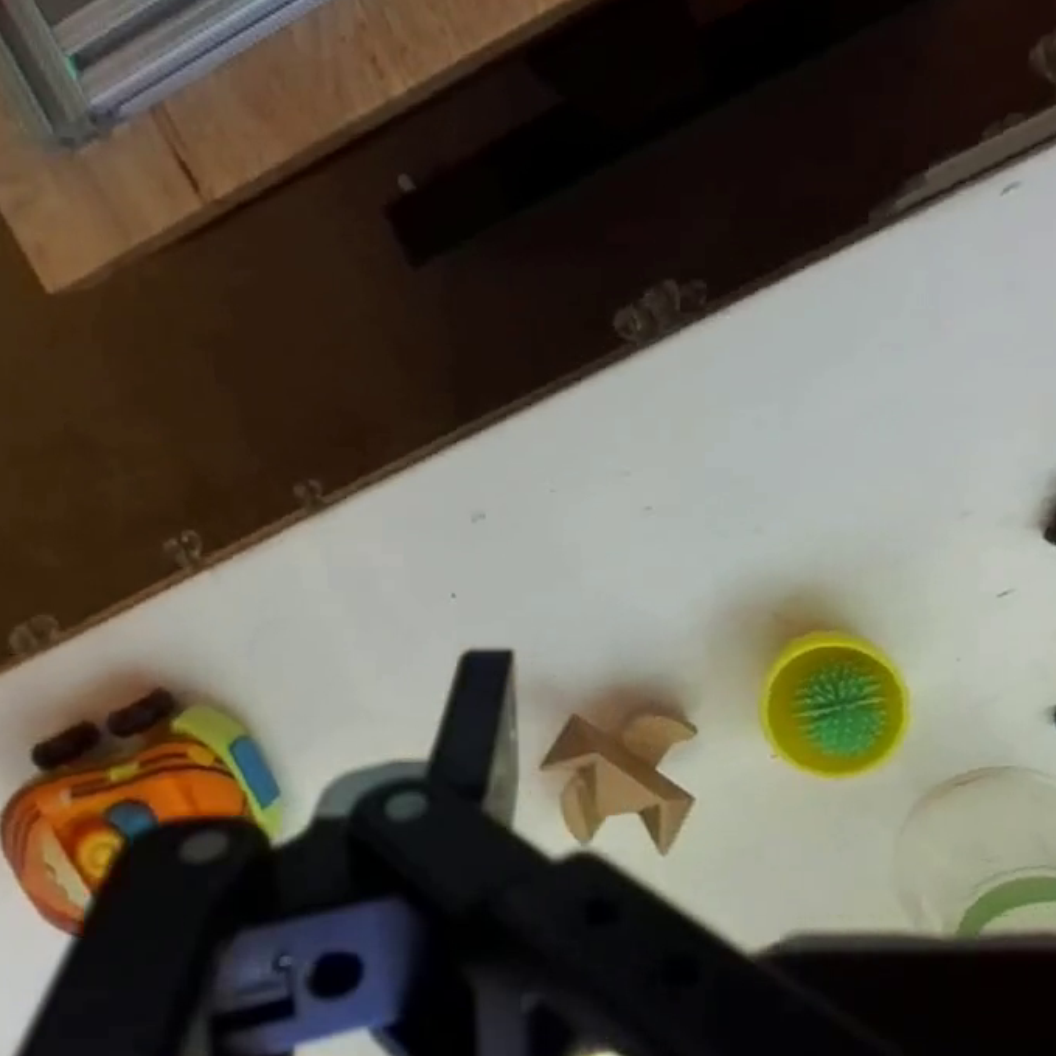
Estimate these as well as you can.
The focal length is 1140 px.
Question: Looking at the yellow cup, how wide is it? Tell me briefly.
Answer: Approximately 57 mm.

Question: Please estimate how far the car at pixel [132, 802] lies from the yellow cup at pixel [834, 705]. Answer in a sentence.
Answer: The distance is about 288 mm.

